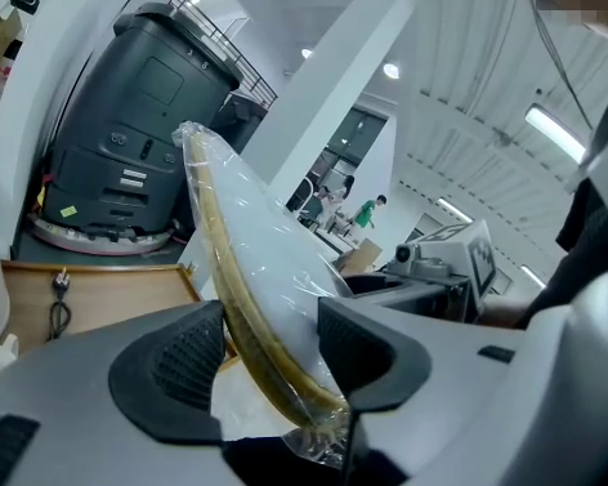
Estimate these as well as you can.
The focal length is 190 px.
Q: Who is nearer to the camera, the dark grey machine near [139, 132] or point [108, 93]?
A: point [108, 93]
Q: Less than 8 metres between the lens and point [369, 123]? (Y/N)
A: Y
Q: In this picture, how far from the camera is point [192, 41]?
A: approximately 37.3 centimetres
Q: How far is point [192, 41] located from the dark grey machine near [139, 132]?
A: approximately 38.4 centimetres
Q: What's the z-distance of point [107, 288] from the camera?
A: approximately 27.6 centimetres
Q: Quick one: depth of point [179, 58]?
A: approximately 39.4 centimetres
